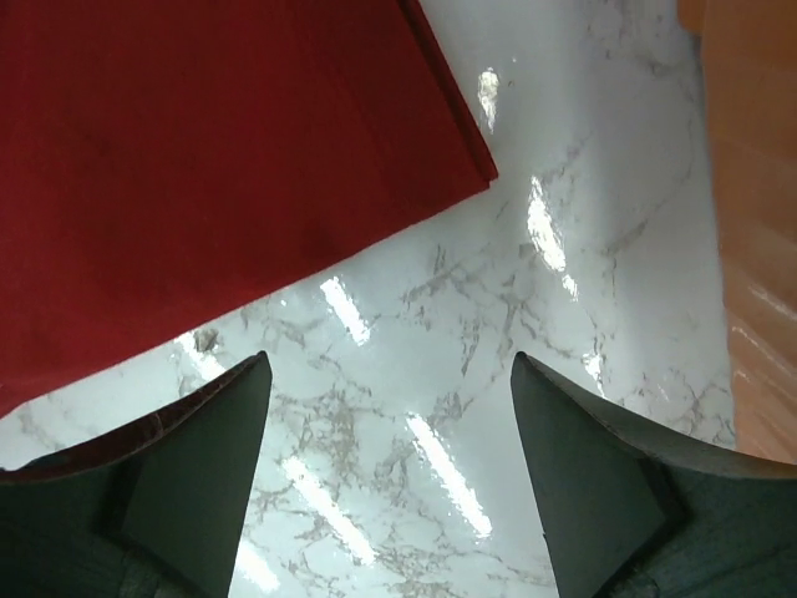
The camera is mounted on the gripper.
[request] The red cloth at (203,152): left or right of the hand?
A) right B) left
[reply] B
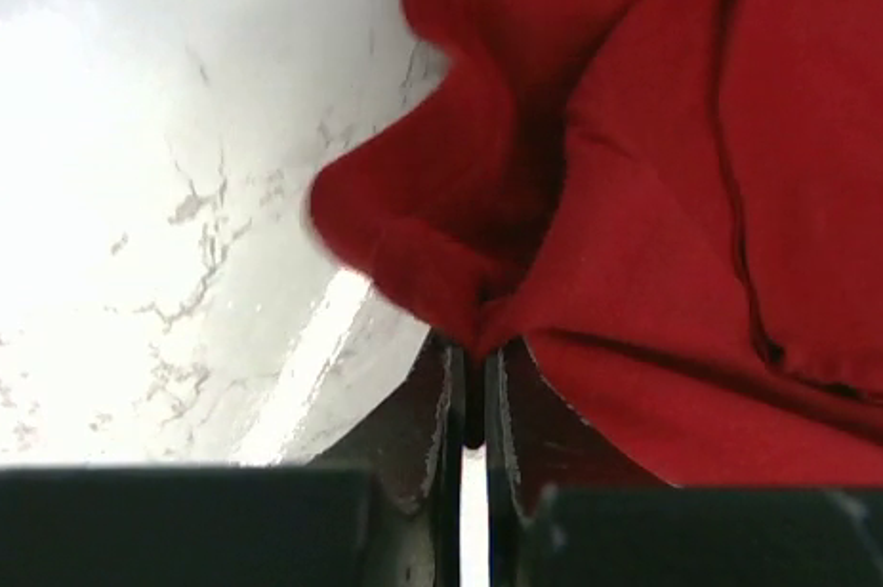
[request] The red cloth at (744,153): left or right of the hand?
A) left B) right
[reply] B
